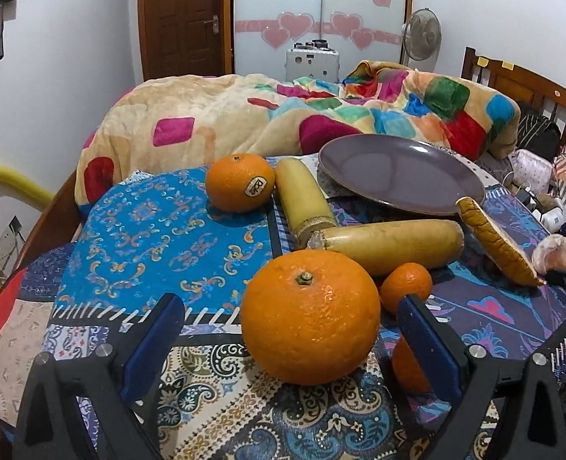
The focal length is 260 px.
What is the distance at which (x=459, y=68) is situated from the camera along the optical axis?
121.3cm

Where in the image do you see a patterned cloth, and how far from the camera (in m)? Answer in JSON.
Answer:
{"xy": [156, 237], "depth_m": 0.206}

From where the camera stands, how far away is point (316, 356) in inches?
3.48

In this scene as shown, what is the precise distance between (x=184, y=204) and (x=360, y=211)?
0.169 m

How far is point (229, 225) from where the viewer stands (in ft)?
0.711

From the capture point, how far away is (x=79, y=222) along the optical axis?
493 mm

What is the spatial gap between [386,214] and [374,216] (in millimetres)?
13

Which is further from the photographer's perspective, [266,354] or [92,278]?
[92,278]

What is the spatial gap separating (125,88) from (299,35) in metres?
1.660

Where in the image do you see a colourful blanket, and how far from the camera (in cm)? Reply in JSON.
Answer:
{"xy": [248, 120], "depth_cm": 50.9}

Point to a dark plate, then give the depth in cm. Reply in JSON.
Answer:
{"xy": [399, 174], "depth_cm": 27.5}

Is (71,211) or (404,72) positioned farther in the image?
(404,72)

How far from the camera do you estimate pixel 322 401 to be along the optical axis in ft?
0.346

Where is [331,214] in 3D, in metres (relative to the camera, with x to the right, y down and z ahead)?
(0.035, -0.011, 0.185)

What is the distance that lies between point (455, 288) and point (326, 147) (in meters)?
0.214

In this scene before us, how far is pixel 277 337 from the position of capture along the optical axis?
3.66 inches

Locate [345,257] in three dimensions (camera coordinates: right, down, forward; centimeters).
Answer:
(2.9, 1.3, 11.8)

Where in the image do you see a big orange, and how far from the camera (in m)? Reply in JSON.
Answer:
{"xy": [310, 316], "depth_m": 0.093}

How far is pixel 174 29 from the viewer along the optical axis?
1.766 metres

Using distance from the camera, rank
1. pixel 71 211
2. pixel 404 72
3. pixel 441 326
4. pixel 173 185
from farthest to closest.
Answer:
pixel 404 72
pixel 71 211
pixel 173 185
pixel 441 326

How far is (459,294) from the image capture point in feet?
0.484

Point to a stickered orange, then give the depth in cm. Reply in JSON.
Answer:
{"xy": [240, 182], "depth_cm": 20.5}
